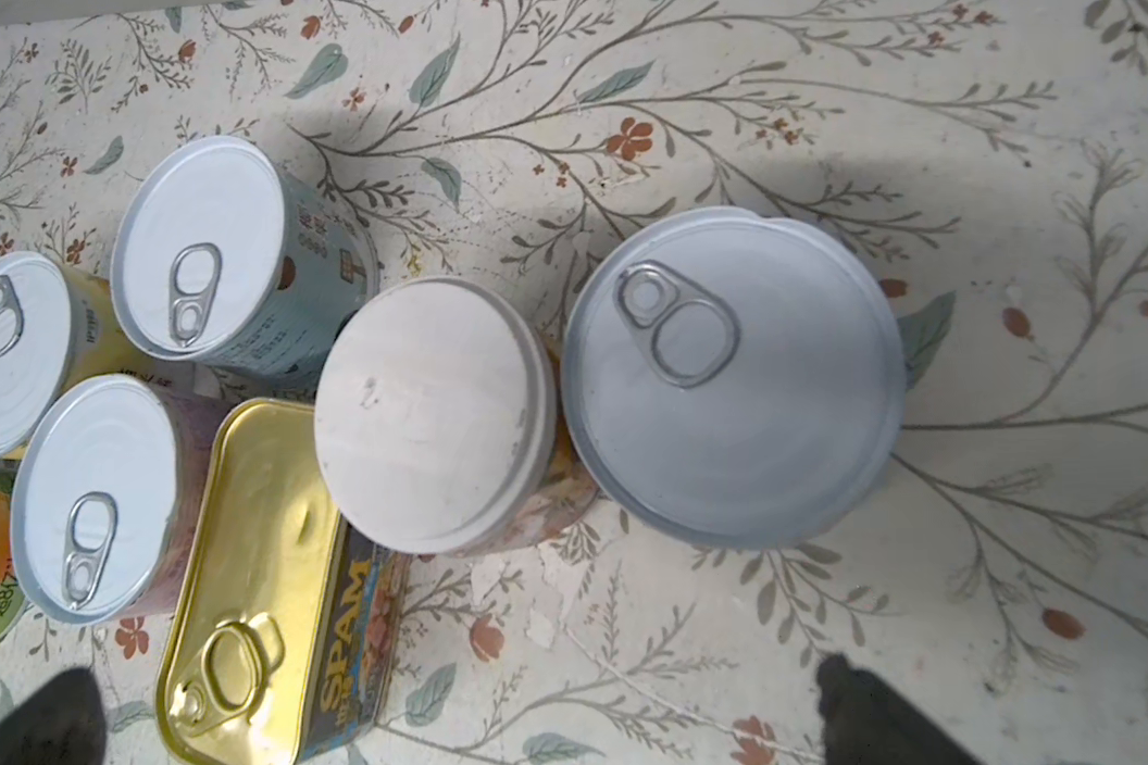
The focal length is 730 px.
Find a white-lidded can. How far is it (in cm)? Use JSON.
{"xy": [734, 349], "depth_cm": 17.0}
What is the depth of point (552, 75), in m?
0.281
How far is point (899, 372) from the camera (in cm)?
15.3
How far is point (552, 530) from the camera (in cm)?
22.7
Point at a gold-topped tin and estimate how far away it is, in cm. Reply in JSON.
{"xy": [284, 629], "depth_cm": 21.5}
